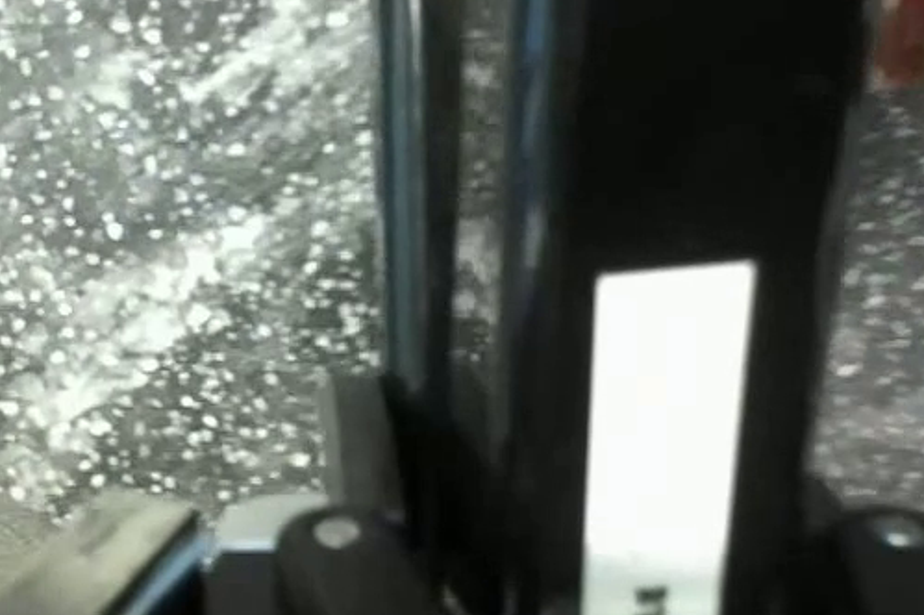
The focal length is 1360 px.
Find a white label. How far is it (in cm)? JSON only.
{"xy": [669, 325], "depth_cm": 10.9}
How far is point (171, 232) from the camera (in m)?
0.238
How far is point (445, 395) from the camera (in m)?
0.137
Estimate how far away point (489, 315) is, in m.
0.116
